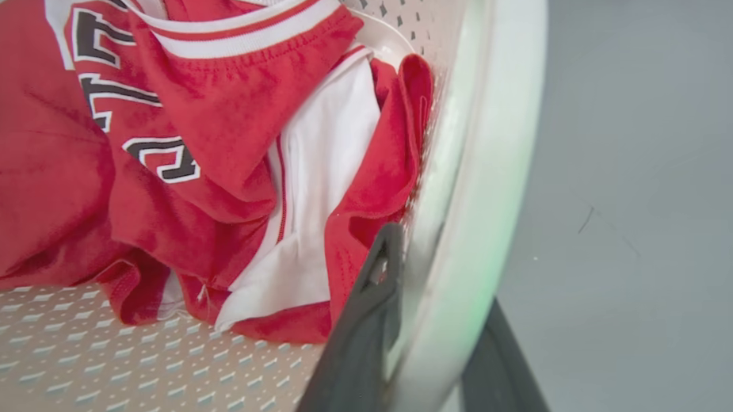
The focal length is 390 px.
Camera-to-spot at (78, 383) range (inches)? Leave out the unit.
6.5
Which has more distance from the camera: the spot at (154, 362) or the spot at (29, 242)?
spot at (29, 242)
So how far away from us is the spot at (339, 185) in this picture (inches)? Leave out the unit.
8.7
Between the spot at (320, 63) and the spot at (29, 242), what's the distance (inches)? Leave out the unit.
7.0
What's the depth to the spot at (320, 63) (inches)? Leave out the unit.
8.7
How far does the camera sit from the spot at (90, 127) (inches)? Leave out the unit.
8.8
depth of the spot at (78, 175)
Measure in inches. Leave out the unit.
8.7
